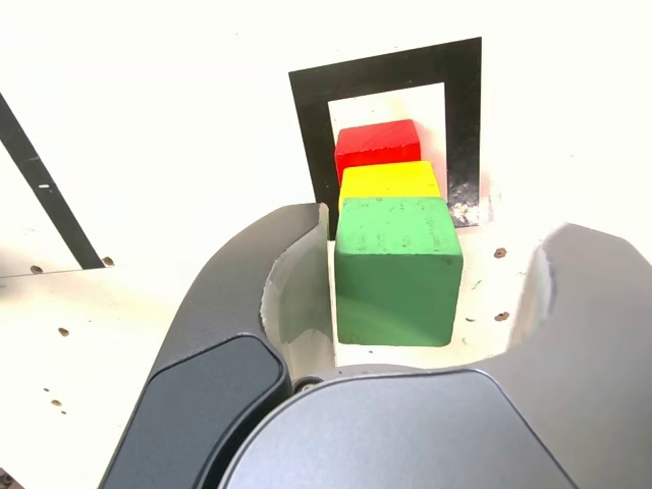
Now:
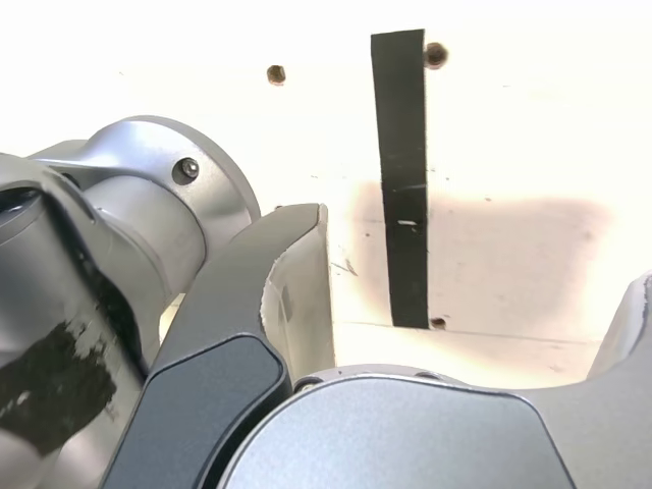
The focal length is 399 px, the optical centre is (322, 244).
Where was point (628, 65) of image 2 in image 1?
[97, 64]
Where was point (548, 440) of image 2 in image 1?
on the gripper
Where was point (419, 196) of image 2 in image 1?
[39, 165]
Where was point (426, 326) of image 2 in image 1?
[102, 265]
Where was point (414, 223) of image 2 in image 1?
[49, 186]
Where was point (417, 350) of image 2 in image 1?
[109, 287]
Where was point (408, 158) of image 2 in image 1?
[17, 139]
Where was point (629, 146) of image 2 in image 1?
[130, 114]
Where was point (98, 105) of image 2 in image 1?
out of view
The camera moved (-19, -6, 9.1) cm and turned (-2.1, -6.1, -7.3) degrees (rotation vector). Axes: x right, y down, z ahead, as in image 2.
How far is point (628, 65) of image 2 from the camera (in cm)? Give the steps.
Match in image 1: (97, 64)
Lens distortion: small
Without the rotation = (97, 64) rotated by (2.1, 6.1, 7.3) degrees = (171, 32)
Disparity in x = 171 − 628 = -457 px
Pixels from centre = 171 − 322 = -151 px
Depth = (focal length × move right − pixels from centre × move ahead) / disparity = (399 × (-19) − (-151) × 9.1) / (-457) = (-7581 − (-1374.1)) / (-457) = -6206.9 / (-457) = 13.6 cm
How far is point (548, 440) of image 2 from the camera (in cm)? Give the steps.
Match in image 1: it moves with the camera, so can't triangulate
Depth ≈ 5.1 cm
